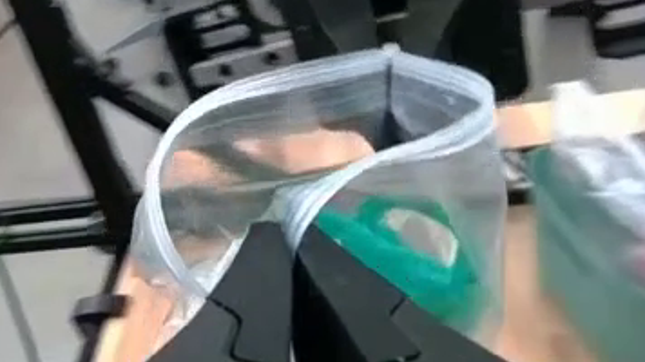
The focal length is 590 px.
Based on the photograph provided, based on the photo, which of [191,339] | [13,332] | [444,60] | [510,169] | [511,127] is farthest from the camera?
[13,332]

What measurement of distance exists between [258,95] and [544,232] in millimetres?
442

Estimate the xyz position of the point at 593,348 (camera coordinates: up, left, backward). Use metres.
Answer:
(-0.130, -0.208, -0.500)

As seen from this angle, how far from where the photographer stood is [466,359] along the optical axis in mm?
63

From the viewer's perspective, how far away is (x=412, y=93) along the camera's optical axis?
14.0 cm

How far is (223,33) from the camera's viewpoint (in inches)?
8.47

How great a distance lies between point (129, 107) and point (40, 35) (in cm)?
10.8

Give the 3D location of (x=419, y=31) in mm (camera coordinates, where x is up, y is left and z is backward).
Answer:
(40, -25, -159)

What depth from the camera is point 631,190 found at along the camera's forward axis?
1.398 feet

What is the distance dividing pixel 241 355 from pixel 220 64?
0.555ft

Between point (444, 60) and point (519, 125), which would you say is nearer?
point (444, 60)

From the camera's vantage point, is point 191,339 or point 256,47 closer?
point 191,339

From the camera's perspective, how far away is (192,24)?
21.7 centimetres

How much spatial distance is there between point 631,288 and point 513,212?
236 mm

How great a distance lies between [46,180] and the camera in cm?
211.1

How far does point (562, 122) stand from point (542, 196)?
6.1 centimetres

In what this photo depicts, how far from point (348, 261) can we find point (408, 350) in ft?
0.081

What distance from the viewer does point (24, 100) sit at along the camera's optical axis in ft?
8.755

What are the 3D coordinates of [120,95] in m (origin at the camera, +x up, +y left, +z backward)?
(0.086, 0.201, -0.558)

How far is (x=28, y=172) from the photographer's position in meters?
2.159

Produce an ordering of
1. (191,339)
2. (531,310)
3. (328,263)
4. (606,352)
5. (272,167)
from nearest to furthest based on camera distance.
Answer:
1. (191,339)
2. (328,263)
3. (272,167)
4. (606,352)
5. (531,310)

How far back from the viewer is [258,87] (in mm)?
128

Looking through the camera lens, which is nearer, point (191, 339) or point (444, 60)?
point (191, 339)
